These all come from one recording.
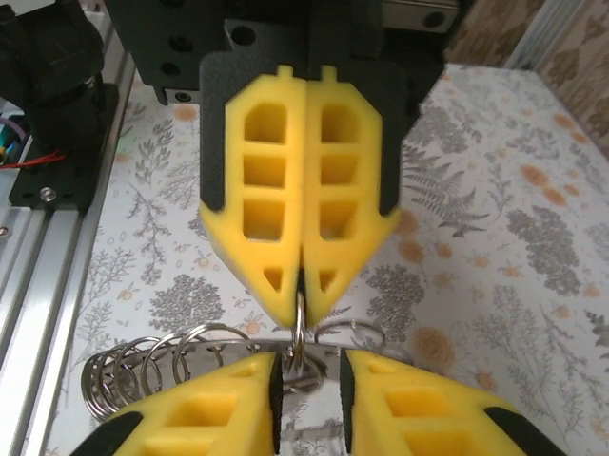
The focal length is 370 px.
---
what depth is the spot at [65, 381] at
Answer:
~27.9 cm
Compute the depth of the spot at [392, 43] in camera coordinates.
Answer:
~12.2 cm
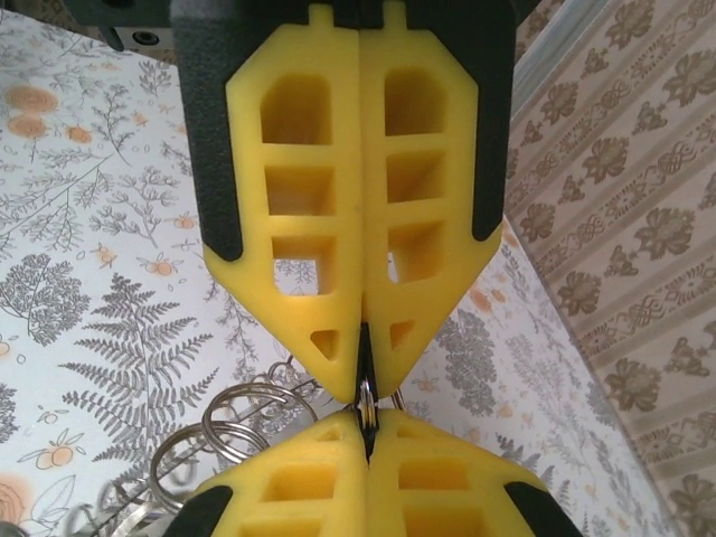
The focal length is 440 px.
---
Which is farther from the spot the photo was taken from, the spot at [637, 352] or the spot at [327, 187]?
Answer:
The spot at [637, 352]
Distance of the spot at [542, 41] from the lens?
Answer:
~70.4 cm
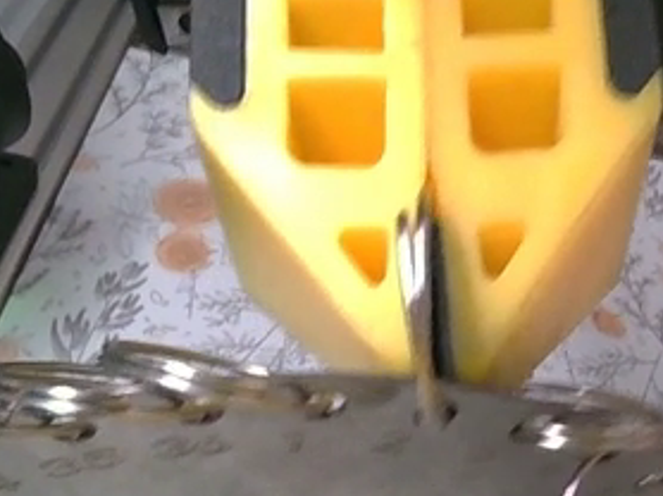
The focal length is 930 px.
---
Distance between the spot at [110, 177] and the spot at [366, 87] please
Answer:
~46.1 cm
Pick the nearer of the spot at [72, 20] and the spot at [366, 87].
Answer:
The spot at [366, 87]
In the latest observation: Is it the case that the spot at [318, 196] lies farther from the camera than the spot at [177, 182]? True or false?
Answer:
False
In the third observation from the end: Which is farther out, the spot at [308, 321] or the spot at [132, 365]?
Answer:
The spot at [132, 365]
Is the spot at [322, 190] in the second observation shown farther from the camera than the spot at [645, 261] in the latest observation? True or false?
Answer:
False
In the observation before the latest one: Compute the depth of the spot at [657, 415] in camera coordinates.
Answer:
~52.1 cm
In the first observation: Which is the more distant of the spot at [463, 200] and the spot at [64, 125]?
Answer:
The spot at [463, 200]
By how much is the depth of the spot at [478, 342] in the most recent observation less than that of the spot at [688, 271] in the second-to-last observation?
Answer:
42.2 cm
